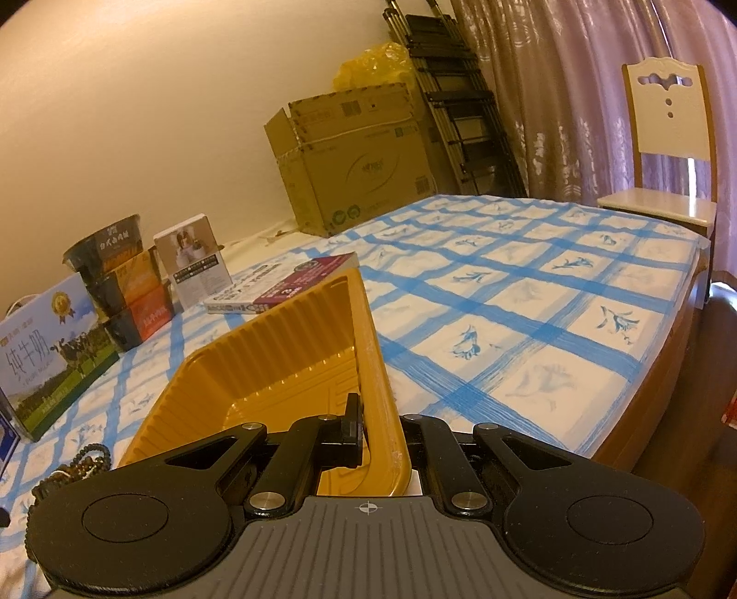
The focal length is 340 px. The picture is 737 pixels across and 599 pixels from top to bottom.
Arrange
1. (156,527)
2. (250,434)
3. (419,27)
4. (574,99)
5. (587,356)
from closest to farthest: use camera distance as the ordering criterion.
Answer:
1. (156,527)
2. (250,434)
3. (587,356)
4. (574,99)
5. (419,27)

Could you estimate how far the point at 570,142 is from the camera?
4.223 ft

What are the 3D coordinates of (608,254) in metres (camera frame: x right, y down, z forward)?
(0.354, -0.095, 0.410)

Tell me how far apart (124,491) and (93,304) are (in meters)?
0.710

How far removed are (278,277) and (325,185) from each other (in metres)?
0.387

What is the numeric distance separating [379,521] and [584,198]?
173.3cm

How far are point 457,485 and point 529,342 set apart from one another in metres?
0.275

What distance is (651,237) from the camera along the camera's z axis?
41.1 cm

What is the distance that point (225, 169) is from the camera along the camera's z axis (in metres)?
1.190

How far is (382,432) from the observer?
0.331 ft

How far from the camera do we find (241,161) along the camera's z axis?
120.9 cm

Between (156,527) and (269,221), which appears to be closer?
(156,527)

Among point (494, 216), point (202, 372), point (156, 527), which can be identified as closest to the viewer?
point (156, 527)

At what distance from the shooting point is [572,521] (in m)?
0.044

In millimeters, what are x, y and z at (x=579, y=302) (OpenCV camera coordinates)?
(234, -18, 329)

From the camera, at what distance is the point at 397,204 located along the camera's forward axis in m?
1.008

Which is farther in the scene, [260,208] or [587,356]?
[260,208]

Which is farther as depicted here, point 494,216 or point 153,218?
point 153,218

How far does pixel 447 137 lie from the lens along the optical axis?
4.621ft

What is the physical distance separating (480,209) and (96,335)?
2.968 ft

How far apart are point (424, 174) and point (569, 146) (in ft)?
3.009

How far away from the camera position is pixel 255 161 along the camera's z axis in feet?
4.056

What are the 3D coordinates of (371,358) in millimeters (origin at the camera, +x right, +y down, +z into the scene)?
(2, 17, 149)
